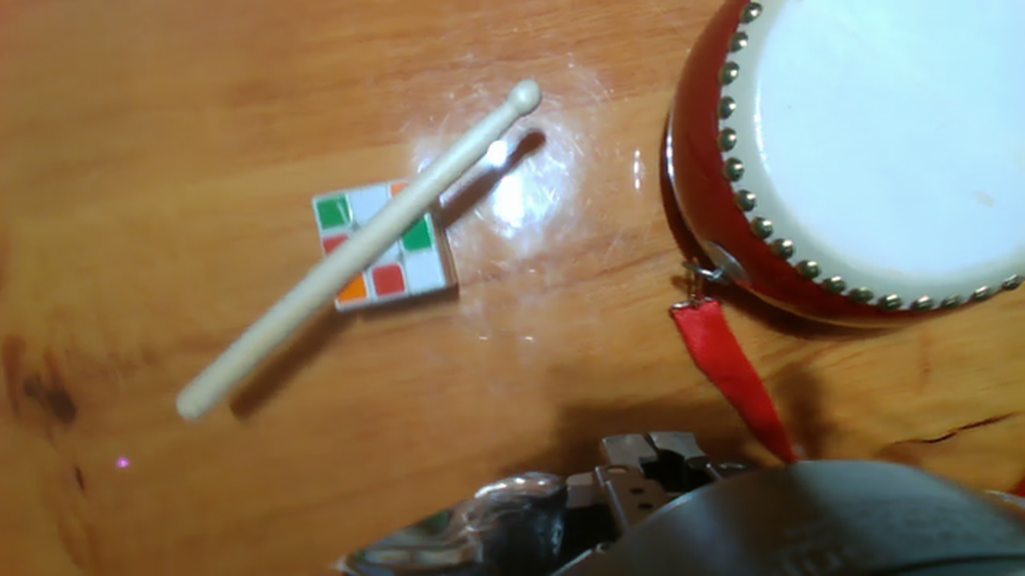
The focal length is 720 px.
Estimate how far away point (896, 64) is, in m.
0.287
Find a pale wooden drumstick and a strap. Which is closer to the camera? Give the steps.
Pale wooden drumstick: pixel (364, 247), depth ≈ 34.2 cm
Strap: pixel (707, 333), depth ≈ 39.3 cm
Comparison: 34.2 < 39.3
Closer to the camera: pale wooden drumstick
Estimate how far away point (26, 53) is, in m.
0.409
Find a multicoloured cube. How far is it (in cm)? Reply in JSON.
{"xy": [410, 272], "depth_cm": 35.2}
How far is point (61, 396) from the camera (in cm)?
41.1
